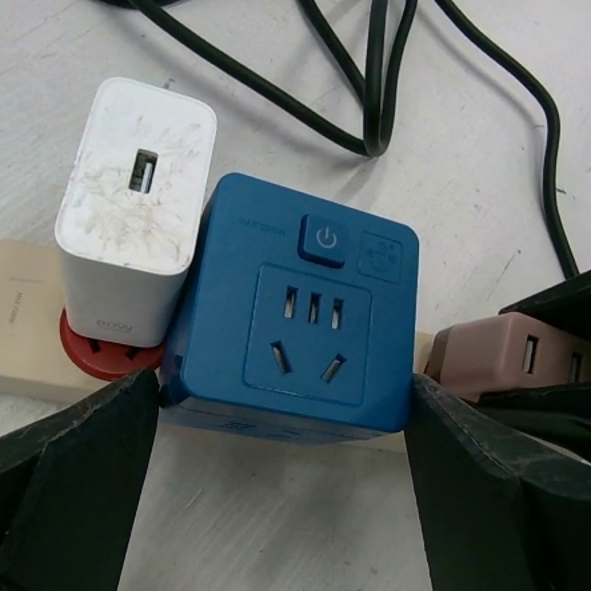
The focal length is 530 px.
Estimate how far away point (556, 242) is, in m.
0.298
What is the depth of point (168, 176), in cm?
13.0
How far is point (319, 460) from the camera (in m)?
0.215
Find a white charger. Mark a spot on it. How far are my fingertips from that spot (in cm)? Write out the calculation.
Where the fingertips would meet: pixel (278, 384), depth ≈ 14.9 cm
White charger: pixel (127, 226), depth ≈ 12.3 cm
Ahead = object depth - fingertip depth = 12.3 - 14.9 = -2.6 cm
Right of the fingertips ≈ -3.4 cm
Down from the fingertips ≈ -4.0 cm
Straight-line distance = sqrt(ahead^2 + right^2 + down^2) = sqrt((-2.6)^2 + (-3.4)^2 + (-4.0)^2) = 5.9 cm
